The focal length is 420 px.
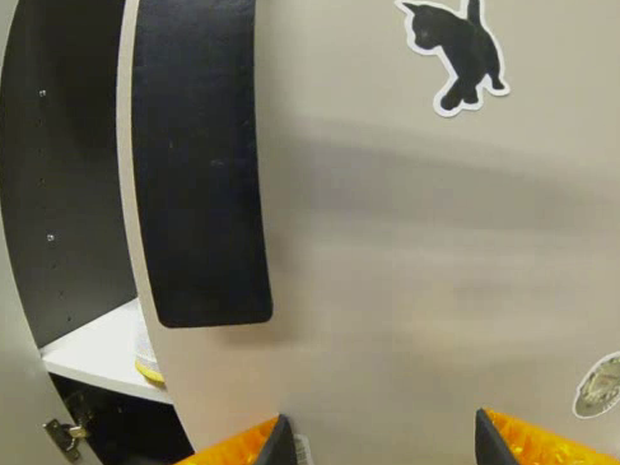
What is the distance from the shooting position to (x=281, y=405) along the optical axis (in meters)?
0.143

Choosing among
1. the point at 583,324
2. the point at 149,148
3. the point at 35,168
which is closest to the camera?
the point at 149,148

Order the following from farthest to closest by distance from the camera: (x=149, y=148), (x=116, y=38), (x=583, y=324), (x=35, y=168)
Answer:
1. (x=116, y=38)
2. (x=35, y=168)
3. (x=583, y=324)
4. (x=149, y=148)

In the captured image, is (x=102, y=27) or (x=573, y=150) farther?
(x=102, y=27)

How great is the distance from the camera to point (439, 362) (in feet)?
0.453

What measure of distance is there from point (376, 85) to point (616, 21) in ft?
0.369

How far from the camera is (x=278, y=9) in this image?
0.116 metres

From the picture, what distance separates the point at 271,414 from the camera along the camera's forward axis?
144mm

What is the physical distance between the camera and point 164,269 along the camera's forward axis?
0.375 ft

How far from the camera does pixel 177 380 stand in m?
0.142

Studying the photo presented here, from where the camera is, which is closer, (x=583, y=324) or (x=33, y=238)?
(x=583, y=324)

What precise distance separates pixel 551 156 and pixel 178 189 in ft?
0.406

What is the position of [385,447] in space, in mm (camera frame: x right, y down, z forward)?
(28, 103, 146)

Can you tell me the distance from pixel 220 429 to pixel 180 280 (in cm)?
8.1

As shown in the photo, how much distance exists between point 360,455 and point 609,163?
0.169 m

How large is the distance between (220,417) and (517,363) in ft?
0.398

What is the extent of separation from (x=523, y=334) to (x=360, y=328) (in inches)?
2.53

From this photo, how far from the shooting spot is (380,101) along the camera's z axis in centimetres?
12.2

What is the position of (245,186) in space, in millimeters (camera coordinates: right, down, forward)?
(-18, -14, 112)

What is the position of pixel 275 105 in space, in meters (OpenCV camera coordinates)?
(-0.012, -0.046, 0.123)

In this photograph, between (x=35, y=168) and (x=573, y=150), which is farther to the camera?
(x=35, y=168)

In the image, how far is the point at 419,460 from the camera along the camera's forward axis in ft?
0.485

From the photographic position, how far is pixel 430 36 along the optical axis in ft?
0.381
